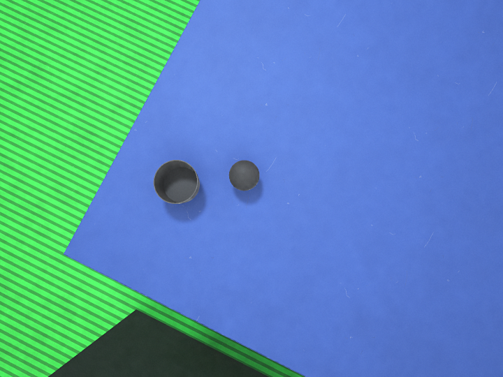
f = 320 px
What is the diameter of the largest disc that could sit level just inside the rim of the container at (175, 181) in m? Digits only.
0.058
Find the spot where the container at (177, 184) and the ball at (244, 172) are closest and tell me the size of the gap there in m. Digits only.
0.042
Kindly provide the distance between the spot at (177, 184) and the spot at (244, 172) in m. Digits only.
0.107
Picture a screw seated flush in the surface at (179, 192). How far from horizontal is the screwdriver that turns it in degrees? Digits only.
90
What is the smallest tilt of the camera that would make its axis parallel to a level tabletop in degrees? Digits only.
84
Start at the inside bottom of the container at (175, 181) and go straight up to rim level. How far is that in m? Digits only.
0.035
